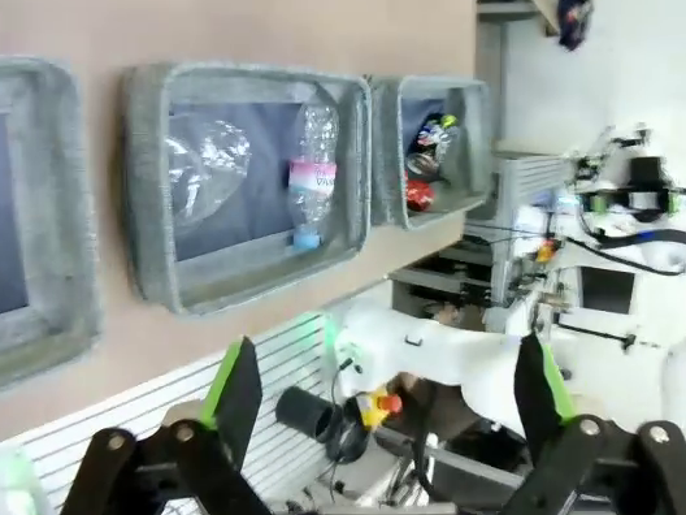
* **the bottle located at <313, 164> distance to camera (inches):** 21.9
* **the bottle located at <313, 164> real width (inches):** 2.1
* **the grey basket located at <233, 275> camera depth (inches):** 20.0
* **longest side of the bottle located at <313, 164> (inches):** 7.2
